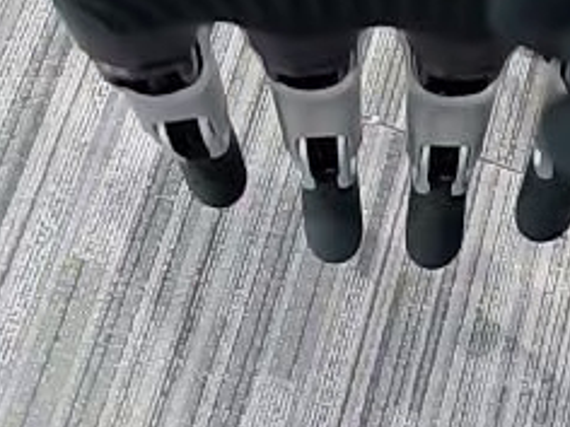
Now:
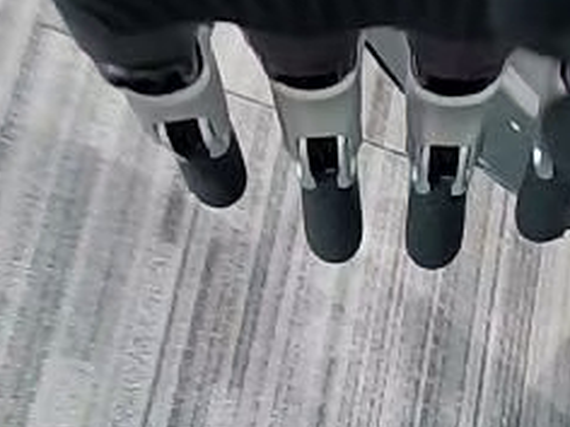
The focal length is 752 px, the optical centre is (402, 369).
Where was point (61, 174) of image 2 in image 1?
[276, 214]
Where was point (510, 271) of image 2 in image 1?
out of view
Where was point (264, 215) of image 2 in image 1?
hidden
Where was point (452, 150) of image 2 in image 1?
on the gripper
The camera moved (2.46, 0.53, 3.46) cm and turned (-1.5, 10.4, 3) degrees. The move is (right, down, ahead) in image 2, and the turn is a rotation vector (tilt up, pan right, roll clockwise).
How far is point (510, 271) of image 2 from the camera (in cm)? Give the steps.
Same point in image 1: out of view, so can't triangulate
Depth by eye ≈ 62.3 cm
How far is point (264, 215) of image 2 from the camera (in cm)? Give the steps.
Same point in image 1: hidden, so can't triangulate
Depth by eye ≈ 54.9 cm
